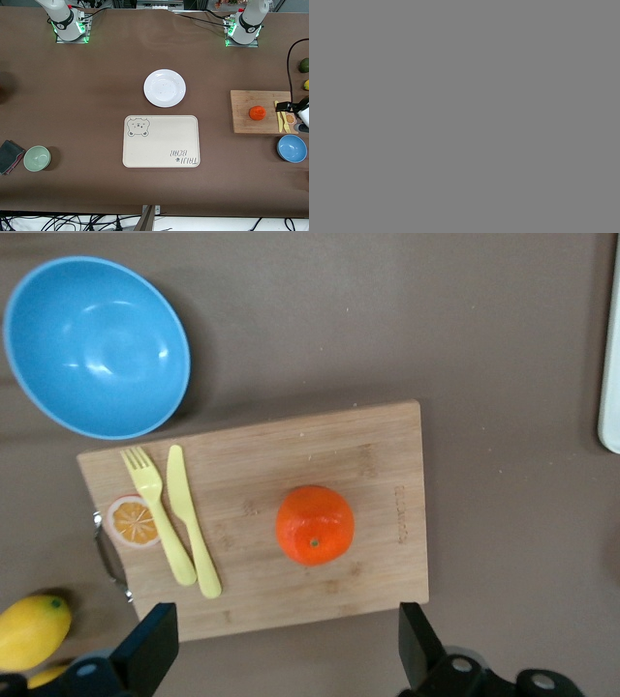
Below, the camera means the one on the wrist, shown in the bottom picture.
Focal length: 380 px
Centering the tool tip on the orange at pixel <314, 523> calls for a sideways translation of 1.2 centimetres right.
